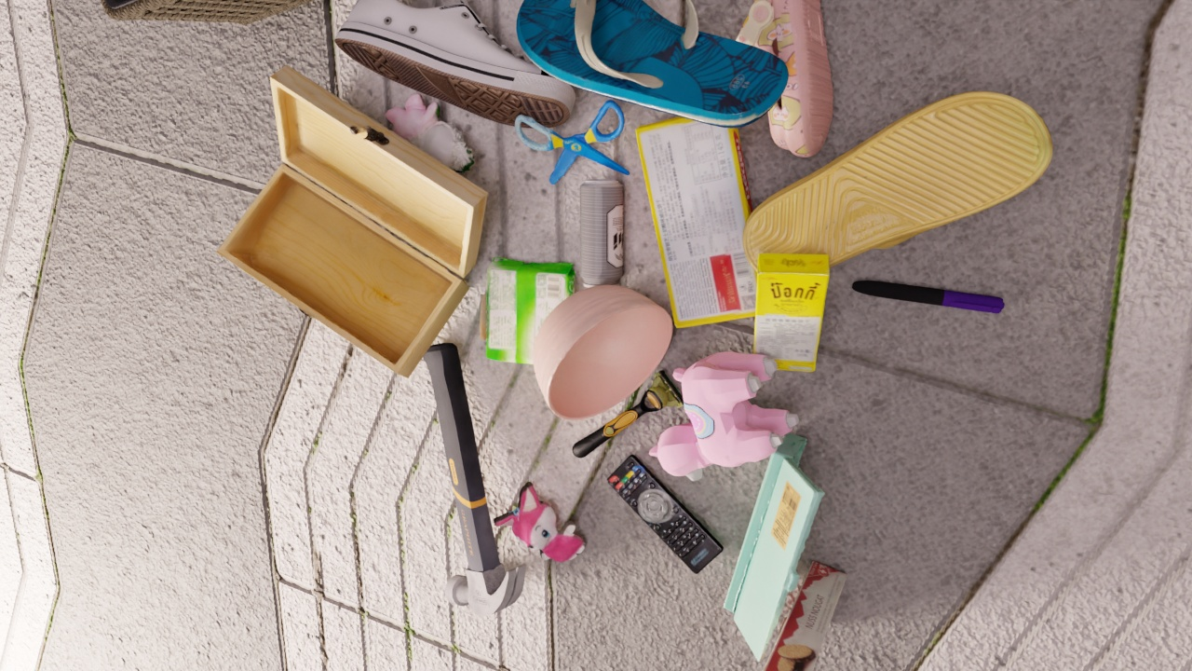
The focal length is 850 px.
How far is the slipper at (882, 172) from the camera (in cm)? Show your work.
Edges: (743, 244), (1046, 123)
True size parallel to the image plane ≈ 28.8 cm
Apparent size = √((1046 - 743)² + (244 - 123)²) = 326 px
Distance from the camera = focal length · true size / apparent size = 850 · 28.8 / 326 = 75.1 cm
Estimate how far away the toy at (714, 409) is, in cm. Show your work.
Edges: (663, 430), (792, 430)
True size parallel to the image plane ≈ 12.7 cm
Apparent size = 792 - 663 = 129 px
Distance from the camera = focal length · true size / apparent size = 850 · 12.7 / 129 = 83.7 cm
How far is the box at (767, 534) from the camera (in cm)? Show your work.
Edges: (805, 439), (747, 641)
True size parallel to the image plane ≈ 20.6 cm
Apparent size = √((805 - 747)² + (641 - 439)²) = 210 px
Distance from the camera = focal length · true size / apparent size = 850 · 20.6 / 210 = 83.4 cm
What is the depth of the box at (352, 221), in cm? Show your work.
Edges: (272, 101), (482, 236)
True size parallel to the image plane ≈ 26.4 cm
Apparent size = √((482 - 272)² + (236 - 101)²) = 250 px
Distance from the camera = focal length · true size / apparent size = 850 · 26.4 / 250 = 89.8 cm
